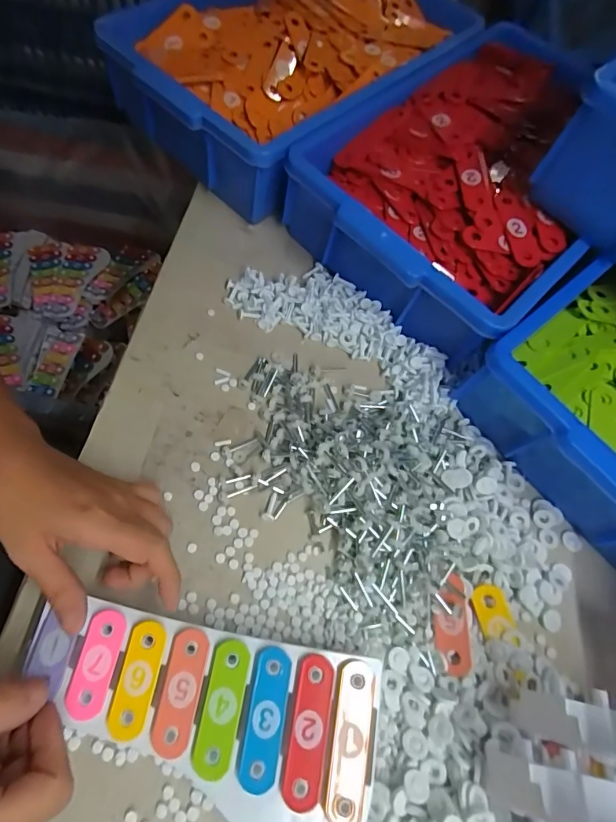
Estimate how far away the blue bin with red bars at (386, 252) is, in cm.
44.3
